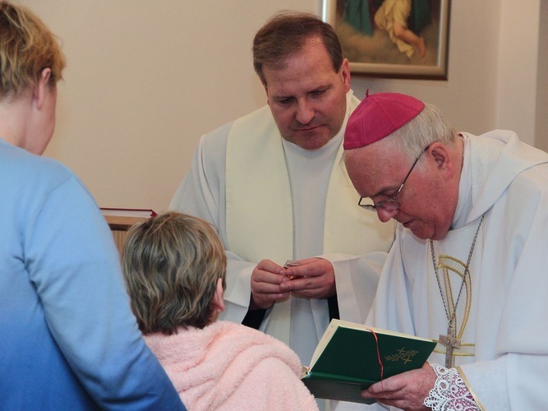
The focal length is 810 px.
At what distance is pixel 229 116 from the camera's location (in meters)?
5.18

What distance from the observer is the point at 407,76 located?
552cm

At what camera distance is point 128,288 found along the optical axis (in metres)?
2.37

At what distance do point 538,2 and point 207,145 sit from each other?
2.96 m

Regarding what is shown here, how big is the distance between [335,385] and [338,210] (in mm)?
1433

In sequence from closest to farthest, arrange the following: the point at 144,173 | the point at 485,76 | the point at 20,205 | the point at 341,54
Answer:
the point at 20,205 → the point at 341,54 → the point at 144,173 → the point at 485,76

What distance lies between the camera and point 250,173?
165 inches

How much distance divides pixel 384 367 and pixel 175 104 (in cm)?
285

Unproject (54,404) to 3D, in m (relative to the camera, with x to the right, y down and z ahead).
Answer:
(-0.51, 0.46, 1.90)

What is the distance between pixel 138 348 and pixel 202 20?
3536 millimetres

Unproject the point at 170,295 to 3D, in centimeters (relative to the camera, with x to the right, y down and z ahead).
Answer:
(-30, 26, 233)

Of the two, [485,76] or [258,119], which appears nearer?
[258,119]

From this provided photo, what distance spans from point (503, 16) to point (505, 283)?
3.62m

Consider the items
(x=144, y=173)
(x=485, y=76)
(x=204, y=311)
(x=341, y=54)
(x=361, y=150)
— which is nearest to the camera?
(x=204, y=311)

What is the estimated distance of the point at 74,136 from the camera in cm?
491

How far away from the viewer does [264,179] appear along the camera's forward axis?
4.17 metres

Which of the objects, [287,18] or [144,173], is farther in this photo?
[144,173]

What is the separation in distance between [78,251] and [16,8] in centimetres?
63

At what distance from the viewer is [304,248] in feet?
13.3

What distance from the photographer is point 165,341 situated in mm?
2307

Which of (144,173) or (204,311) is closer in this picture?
(204,311)

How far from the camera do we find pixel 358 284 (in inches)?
147

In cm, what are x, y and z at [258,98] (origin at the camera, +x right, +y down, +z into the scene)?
(-10, -69, 522)
